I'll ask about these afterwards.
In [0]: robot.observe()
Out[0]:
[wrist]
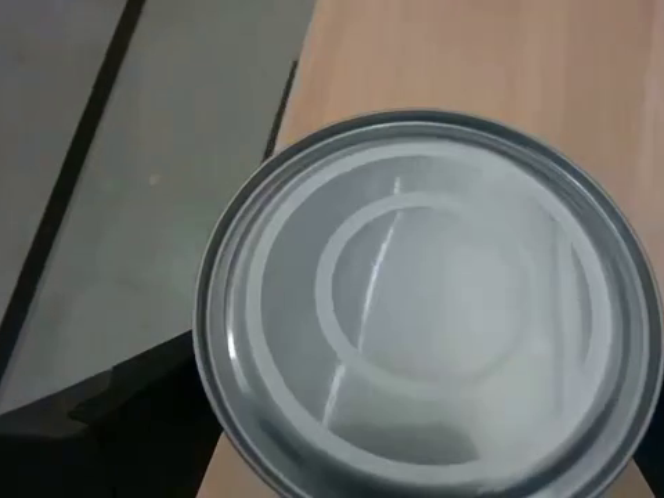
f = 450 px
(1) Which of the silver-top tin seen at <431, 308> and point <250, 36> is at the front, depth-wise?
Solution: silver-top tin seen at <431, 308>
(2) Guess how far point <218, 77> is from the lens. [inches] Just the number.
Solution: 53.0
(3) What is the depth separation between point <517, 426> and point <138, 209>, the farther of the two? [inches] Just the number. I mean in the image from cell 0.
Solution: 48.7
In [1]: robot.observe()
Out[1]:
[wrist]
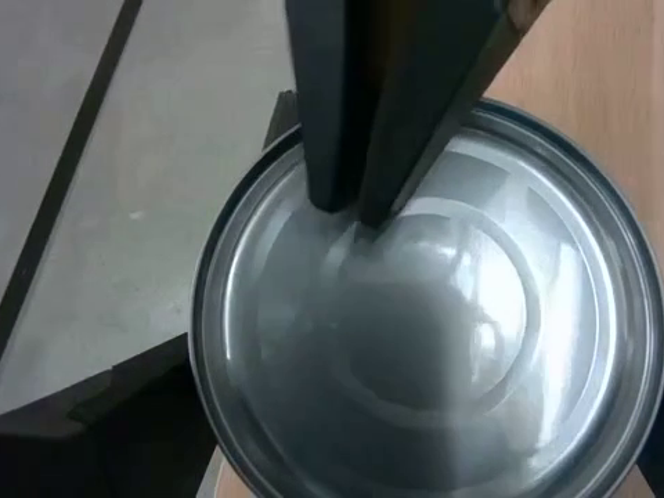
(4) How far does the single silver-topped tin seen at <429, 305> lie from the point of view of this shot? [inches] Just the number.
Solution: 3.1
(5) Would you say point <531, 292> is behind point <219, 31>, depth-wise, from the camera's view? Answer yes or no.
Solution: no
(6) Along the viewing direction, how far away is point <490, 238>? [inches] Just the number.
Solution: 3.2
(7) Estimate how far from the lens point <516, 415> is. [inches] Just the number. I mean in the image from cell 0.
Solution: 2.9
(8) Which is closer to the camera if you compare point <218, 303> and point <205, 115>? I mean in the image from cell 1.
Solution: point <218, 303>
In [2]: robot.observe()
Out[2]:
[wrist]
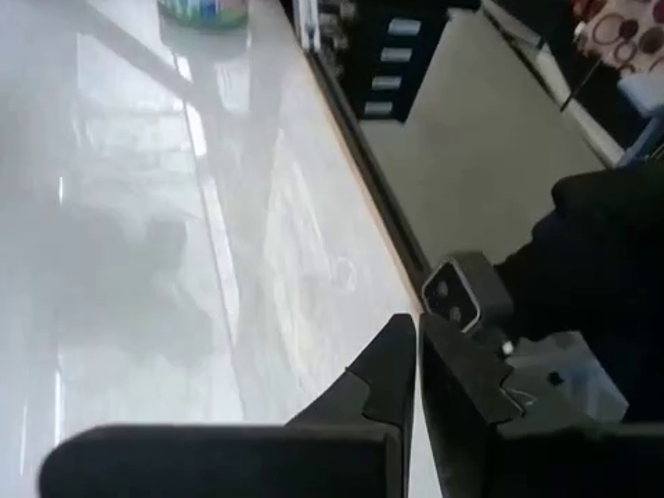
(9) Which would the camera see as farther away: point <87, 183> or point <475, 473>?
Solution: point <87, 183>
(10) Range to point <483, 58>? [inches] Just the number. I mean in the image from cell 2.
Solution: 80.2
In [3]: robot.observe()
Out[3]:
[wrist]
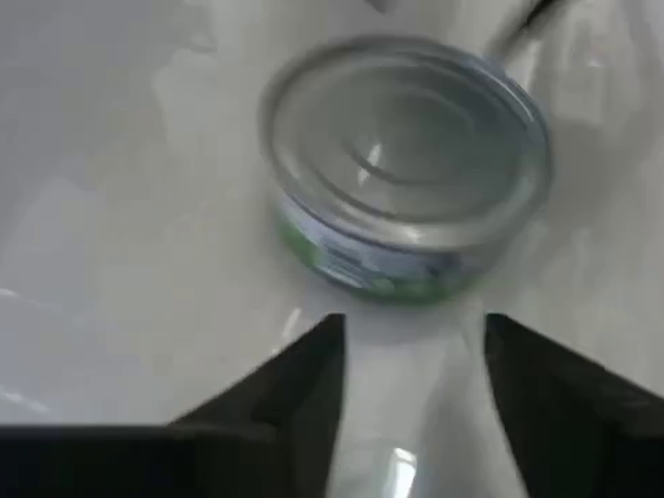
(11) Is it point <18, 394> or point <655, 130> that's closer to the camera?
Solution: point <18, 394>
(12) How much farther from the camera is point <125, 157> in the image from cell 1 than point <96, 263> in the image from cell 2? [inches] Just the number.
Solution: 43.7
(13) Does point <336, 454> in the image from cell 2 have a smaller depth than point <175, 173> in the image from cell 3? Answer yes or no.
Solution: yes
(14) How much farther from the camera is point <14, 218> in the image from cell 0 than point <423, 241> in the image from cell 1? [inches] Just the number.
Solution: 52.2
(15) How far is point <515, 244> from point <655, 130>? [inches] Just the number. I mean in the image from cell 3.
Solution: 3.9
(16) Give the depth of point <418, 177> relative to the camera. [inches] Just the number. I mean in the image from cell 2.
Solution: 57.7
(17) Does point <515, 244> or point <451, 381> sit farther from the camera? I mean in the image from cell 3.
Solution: point <515, 244>
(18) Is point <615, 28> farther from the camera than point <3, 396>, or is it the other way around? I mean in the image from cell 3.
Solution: point <615, 28>
